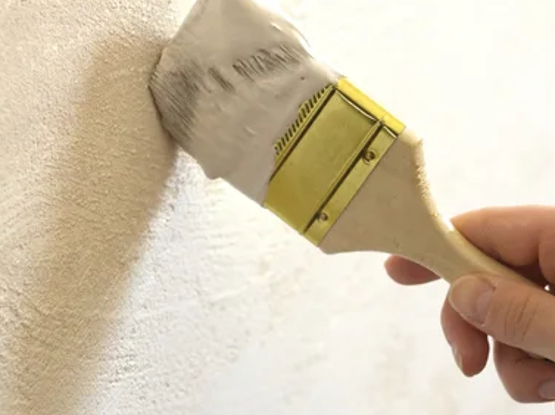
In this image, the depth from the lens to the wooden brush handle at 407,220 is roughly 63.7 centimeters.
